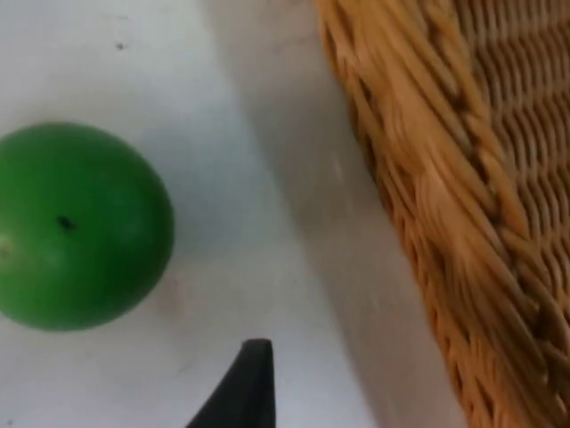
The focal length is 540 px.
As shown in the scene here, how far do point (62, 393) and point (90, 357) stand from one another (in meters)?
0.011

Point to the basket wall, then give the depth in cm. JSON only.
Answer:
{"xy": [463, 195], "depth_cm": 13.1}

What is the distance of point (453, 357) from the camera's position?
18.1cm

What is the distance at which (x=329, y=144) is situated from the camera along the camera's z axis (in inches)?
6.99

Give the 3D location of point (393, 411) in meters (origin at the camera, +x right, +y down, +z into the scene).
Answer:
(0.035, 0.063, 0.184)

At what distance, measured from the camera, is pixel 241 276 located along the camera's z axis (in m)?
0.163

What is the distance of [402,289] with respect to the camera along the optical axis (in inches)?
7.37

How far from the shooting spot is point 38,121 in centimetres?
14.2

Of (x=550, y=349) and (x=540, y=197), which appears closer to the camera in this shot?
(x=550, y=349)

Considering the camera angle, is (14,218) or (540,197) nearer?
(14,218)

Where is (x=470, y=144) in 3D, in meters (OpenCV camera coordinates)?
(0.043, -0.019, 0.129)

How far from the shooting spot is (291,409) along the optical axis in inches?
6.59

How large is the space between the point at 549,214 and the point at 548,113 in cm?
3.8

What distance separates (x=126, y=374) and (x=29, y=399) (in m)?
0.024

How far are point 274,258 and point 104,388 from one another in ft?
0.195

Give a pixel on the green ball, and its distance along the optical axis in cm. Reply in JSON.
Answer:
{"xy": [75, 228], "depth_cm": 11.4}

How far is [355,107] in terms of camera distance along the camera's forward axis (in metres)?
0.176

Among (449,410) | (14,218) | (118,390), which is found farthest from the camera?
(449,410)

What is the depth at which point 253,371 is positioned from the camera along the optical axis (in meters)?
0.130
